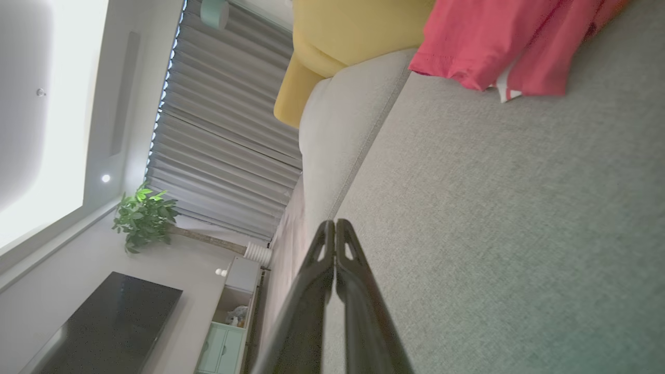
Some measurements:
Question: Let me know the depth of the potted plant at (143, 218). (in centimeters) Roughly is fine. Say it as you would aloud.
Answer: Two hundred ninety-two centimetres.

Question: Let me know the depth of the garment at (499, 41). (in centimeters) Roughly is fine. Say it as you would aloud.
Answer: Fifteen centimetres.

Question: Let me know the depth of the point at (136, 158). (in centimeters) Roughly is fine. Say it as you would aloud.
Answer: Three hundred forty-three centimetres.

